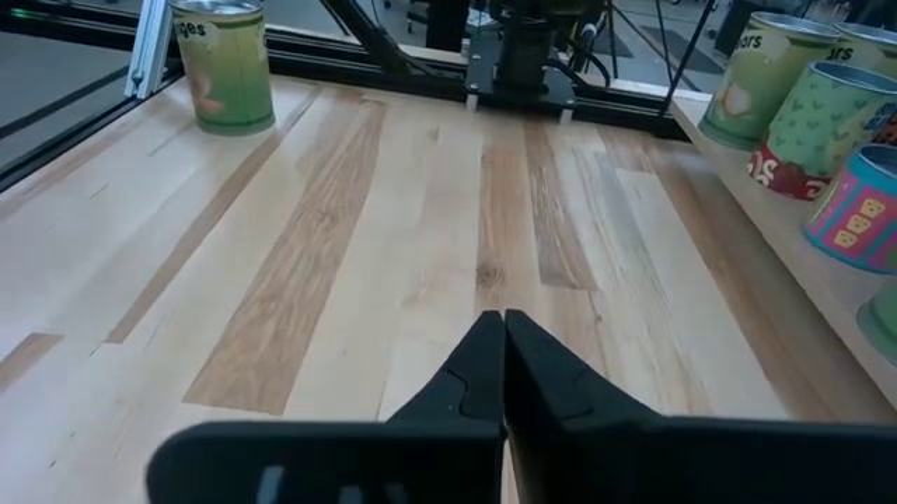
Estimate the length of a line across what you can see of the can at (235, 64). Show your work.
True span: about 6.4 cm
Opposite edges: (185, 70), (266, 61)
Span in pixels = sqrt((266 - 185)^2 + (70 - 61)^2) = 81 px
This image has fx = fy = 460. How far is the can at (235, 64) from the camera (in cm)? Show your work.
Distance from the camera = focal length * true span / span in pixels = 460 * 6.4 / 81 = 36.3 cm
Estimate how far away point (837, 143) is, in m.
0.32
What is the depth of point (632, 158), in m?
0.47
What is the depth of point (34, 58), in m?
0.46
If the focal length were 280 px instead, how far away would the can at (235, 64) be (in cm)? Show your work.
Distance from the camera = focal length * true span / span in pixels = 280 * 6.4 / 81 = 22.1 cm
